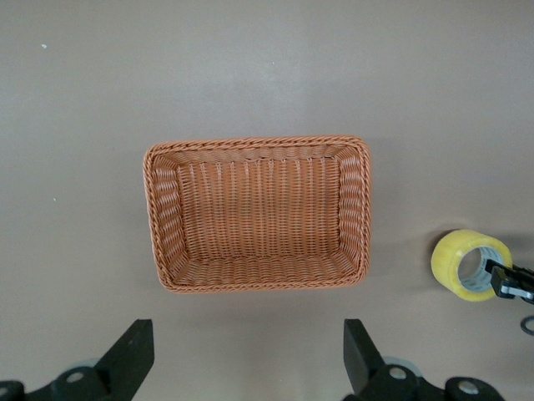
Operator: Looking at this frame, how far are the fingertips from the brown basket at pixel [251, 213] (mm)?
Robot: The fingertips are 396 millimetres from the brown basket at pixel [251, 213].
